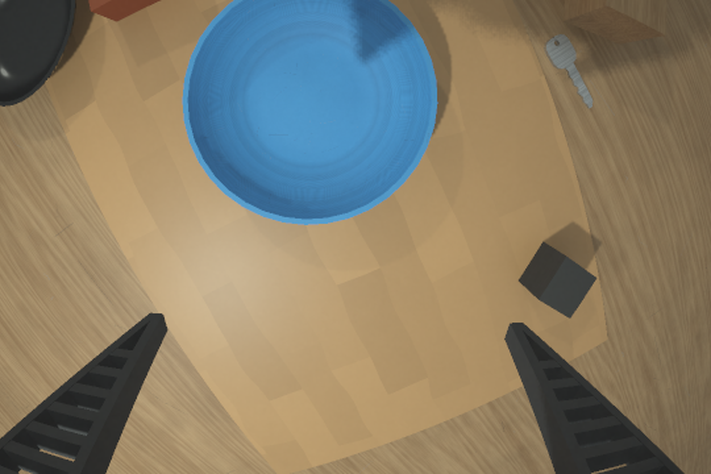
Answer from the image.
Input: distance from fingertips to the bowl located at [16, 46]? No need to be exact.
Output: 29 cm.
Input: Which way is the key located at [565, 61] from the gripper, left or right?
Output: Right.
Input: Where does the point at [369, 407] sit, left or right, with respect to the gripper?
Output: Right.
